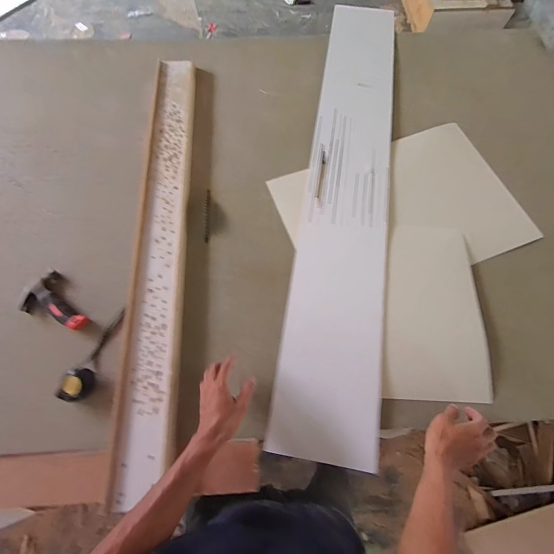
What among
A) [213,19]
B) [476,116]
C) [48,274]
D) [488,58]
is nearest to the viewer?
[48,274]

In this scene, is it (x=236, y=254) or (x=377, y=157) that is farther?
(x=377, y=157)

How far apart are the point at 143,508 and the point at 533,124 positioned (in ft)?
4.05

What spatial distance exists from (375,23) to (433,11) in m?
1.39

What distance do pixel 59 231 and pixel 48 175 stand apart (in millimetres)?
168

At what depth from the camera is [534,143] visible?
0.79 m

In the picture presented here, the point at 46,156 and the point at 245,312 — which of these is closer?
the point at 245,312

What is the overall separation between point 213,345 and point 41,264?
470 millimetres

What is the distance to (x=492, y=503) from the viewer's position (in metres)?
1.13

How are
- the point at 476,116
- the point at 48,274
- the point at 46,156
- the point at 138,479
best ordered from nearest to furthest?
the point at 138,479 → the point at 48,274 → the point at 46,156 → the point at 476,116

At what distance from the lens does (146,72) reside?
3.047 ft

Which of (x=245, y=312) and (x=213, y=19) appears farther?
(x=213, y=19)

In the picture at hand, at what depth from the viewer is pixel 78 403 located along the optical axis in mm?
587

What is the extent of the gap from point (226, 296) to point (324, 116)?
0.59 m

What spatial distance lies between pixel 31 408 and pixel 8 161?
64.2 cm

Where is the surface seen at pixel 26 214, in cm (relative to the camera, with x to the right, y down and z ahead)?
(-62.5, -15.6, 72.8)

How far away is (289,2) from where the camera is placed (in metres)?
2.09

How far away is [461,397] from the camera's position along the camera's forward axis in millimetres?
581

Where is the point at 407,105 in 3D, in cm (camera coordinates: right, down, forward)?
(41.6, -54.5, 92.7)

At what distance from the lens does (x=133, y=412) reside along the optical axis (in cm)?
57.4

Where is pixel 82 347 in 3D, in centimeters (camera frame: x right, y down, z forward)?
(-41.9, 15.1, 62.8)

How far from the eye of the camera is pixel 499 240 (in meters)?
0.72

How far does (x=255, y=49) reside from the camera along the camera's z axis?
954mm
